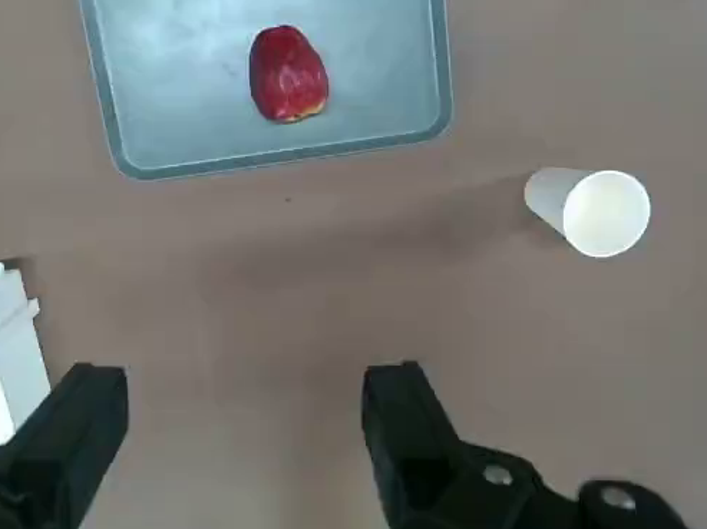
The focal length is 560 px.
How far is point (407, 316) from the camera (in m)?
0.614
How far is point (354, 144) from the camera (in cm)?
57.2
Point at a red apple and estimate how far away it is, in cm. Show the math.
Pixel: (290, 89)
Edge pixels: (288, 26), (288, 121)
Apparent span = 121 - 26 = 95 px
Real span ≈ 8.5 cm
Depth = focal length × real span / apparent span = 560 × 8.5 / 95 = 50.1 cm
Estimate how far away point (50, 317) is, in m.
0.608
